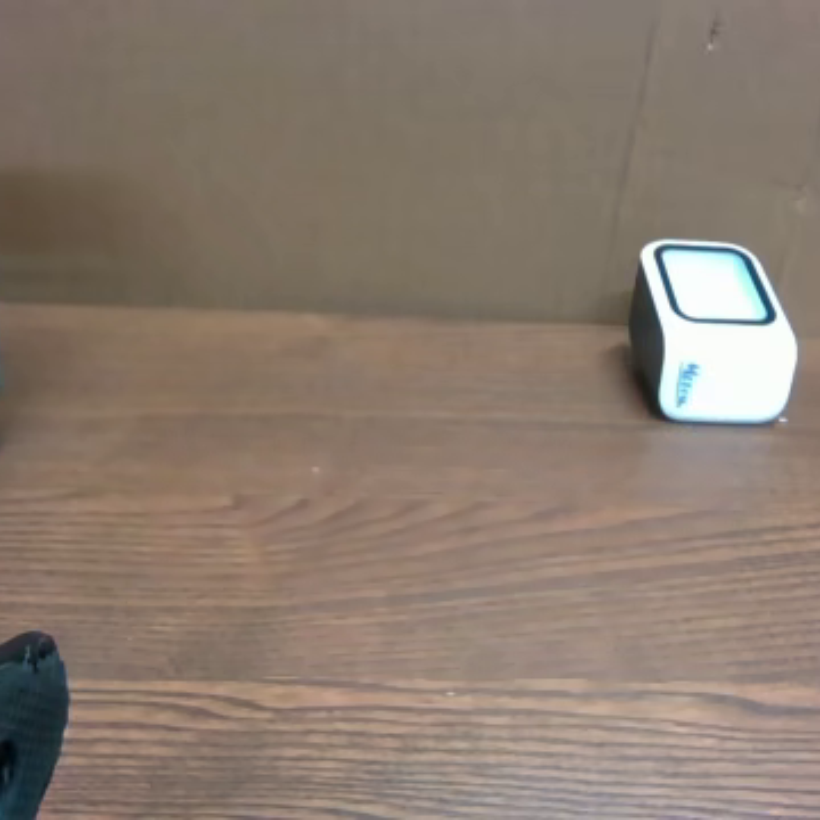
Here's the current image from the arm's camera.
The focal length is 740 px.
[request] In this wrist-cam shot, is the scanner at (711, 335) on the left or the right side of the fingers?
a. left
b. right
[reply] b.
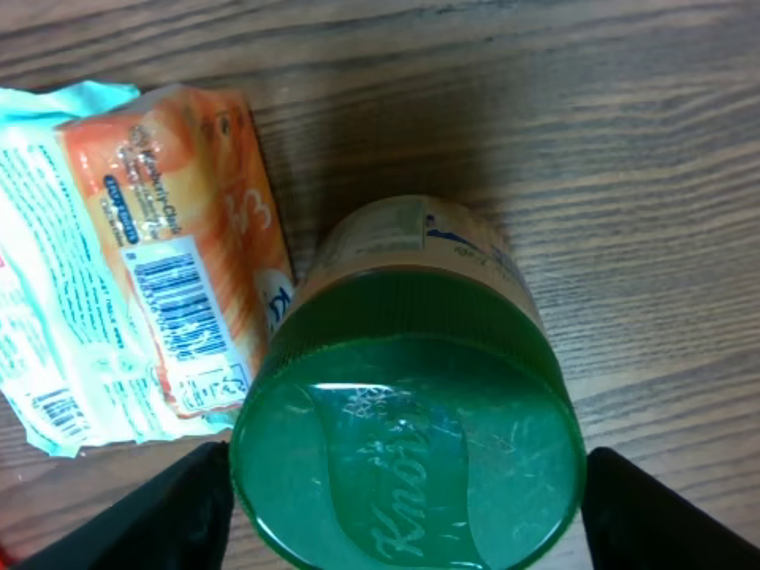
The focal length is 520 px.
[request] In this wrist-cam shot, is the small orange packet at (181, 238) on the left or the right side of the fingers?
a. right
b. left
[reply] b.
